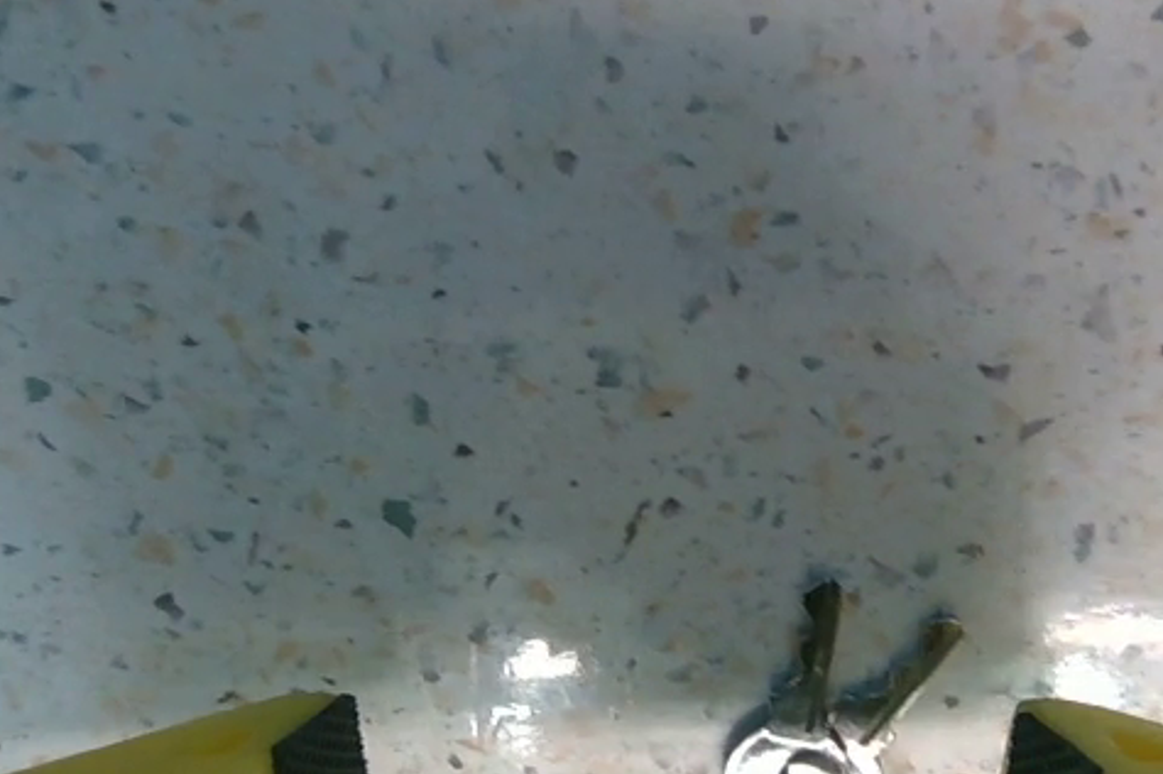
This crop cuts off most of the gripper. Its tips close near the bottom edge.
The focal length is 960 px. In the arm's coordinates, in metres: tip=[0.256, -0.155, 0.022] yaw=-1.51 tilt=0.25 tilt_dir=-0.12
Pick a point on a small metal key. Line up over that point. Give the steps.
Small metal key: at (823, 721)
Where the gripper would land: (671, 679)
Error right in the picture: about 0.017 m
Error up in the picture: about -0.005 m
Picture right, in the arm's axes = (cos(yaw), sin(yaw)) = (cos(-1.51), sin(-1.51)) = (0.061, -0.998)
Picture up, in the arm's axes = (-sin(yaw), cos(yaw)) = (0.998, 0.061)
Move = error right * picture right + error up * picture up = 0.017 * (0.061, -0.998) + (-0.005) * (0.998, 0.061) = (-0.004, -0.017) m
Goal = tip + move = (0.256, -0.155) + (-0.004, -0.017) = (0.252, -0.172) m
Distance to move = sqrt((-0.004)^2 + (-0.017)^2) = 0.017 m
Lined up already (within 0.02 m)? 0.017 < 0.02, so yes
